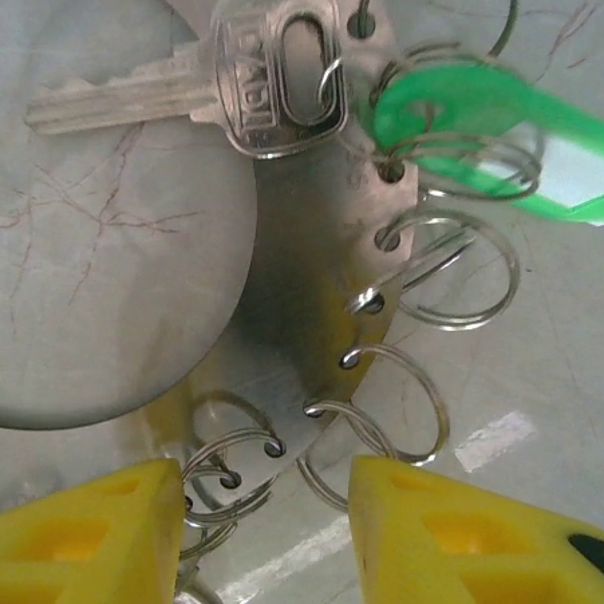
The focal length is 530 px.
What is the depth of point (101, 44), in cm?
8.7
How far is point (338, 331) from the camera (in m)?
0.098
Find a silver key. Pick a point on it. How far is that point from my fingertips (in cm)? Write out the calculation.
Where the fingertips would meet: pixel (264, 482), depth ≈ 9.3 cm
Silver key: pixel (245, 81), depth ≈ 8.8 cm
Ahead = object depth − fingertip depth = 8.8 − 9.3 = -0.5 cm
Right of the fingertips ≈ -0.3 cm
Down from the fingertips ≈ -6.9 cm
Distance = √(ahead² + right² + down²) = √((-0.5)² + (-0.3)² + (-6.9)²) = 6.9 cm
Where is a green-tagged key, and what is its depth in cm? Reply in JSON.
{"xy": [603, 174], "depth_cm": 7.7}
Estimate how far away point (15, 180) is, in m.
0.092
